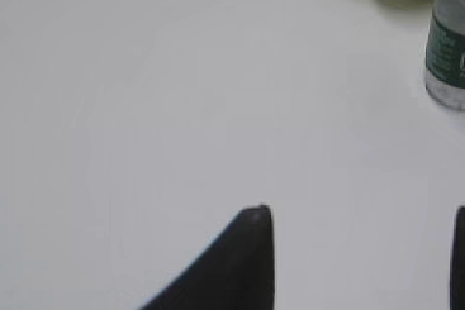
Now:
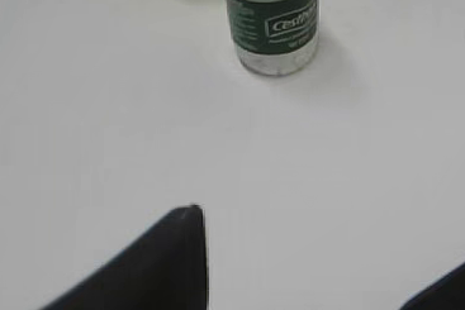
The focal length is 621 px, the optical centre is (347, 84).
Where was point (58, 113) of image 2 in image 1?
[260, 93]
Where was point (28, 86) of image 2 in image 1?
[242, 64]
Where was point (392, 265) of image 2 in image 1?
out of view
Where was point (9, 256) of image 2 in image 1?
[194, 201]
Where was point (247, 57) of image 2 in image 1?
[434, 84]
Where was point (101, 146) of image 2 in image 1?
[288, 130]
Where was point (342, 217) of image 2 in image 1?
out of view
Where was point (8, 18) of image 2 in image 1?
[239, 3]
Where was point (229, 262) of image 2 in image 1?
[375, 269]
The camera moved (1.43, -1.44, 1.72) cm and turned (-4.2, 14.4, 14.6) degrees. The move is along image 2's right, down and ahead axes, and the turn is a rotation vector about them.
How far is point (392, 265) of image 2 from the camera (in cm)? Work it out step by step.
Match in image 1: out of view, so can't triangulate
Estimated depth ≈ 35.7 cm
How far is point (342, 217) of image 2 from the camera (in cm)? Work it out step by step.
Match in image 1: out of view, so can't triangulate
Estimated depth ≈ 37.4 cm
